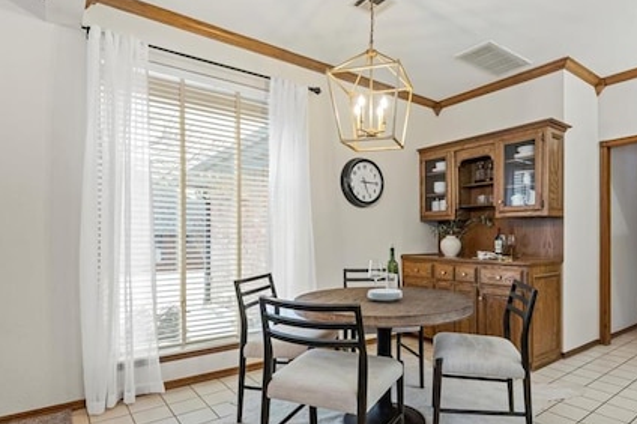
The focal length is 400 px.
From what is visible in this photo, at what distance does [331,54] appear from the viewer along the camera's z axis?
388 cm

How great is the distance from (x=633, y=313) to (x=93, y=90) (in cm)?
588

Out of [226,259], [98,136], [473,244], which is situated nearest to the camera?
[98,136]

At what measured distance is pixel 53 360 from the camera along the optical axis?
2878 mm

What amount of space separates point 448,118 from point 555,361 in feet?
9.66

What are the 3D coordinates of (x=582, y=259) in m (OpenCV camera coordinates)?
(2.64, 0.47, 3.68)

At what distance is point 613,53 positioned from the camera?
3.41m

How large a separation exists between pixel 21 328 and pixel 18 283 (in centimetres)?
29

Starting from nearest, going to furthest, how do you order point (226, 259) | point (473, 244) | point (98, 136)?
point (98, 136)
point (226, 259)
point (473, 244)

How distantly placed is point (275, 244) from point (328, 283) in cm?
72

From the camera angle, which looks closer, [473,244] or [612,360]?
[612,360]

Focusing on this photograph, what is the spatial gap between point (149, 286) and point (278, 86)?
6.33ft

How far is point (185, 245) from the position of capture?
335 cm

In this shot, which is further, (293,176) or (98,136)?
(293,176)

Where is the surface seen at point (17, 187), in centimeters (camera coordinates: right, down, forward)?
(-184, -13, 287)

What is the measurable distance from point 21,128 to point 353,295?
2.34 metres

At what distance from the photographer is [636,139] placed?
144 inches

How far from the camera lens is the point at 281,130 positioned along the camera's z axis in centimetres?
368

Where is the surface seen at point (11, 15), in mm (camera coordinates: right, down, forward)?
(-1868, -1197, 2948)

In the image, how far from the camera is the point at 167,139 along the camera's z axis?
11.0 ft

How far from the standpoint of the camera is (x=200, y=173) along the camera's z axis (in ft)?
11.3

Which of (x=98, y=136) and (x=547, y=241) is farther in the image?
(x=547, y=241)

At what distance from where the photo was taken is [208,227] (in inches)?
136
